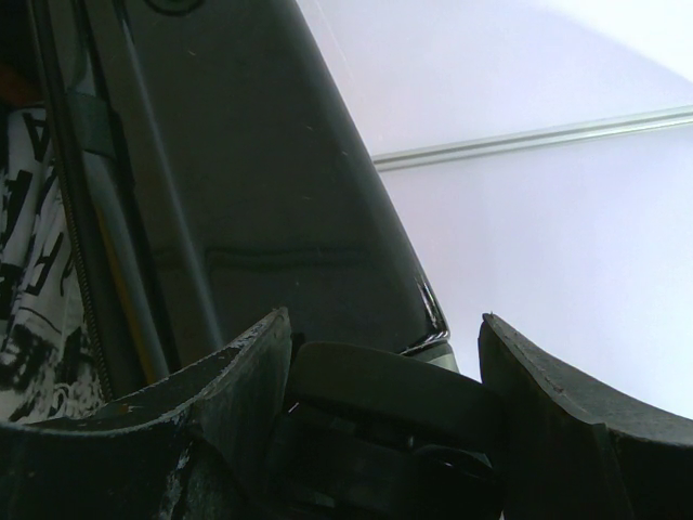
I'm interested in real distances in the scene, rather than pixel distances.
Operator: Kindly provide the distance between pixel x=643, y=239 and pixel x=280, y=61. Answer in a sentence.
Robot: The 3D distance between pixel x=643, y=239 and pixel x=280, y=61 comes to 853 millimeters.
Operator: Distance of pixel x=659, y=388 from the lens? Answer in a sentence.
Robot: From the look of it, pixel x=659, y=388 is 822 millimeters from the camera.
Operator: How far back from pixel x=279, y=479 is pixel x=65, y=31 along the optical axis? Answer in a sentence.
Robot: Relative to the camera, pixel x=65, y=31 is deeper than pixel x=279, y=479 by 151 millimeters.
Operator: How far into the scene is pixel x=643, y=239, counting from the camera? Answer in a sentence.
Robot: From the viewpoint of this photo, pixel x=643, y=239 is 851 millimeters away.
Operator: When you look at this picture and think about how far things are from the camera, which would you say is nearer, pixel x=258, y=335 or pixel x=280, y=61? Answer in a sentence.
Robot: From the camera's viewpoint, the closer of pixel x=258, y=335 and pixel x=280, y=61 is pixel x=258, y=335.
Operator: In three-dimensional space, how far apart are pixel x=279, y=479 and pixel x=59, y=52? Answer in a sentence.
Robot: Measured point to point, pixel x=279, y=479 and pixel x=59, y=52 are 254 millimeters apart.
